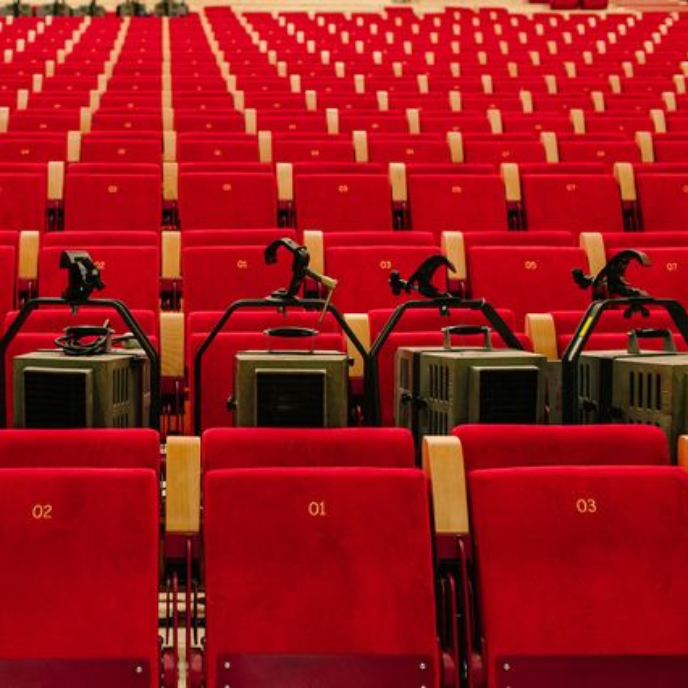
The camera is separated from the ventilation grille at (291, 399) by 4.28 m.
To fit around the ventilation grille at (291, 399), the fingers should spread 0.17 m.
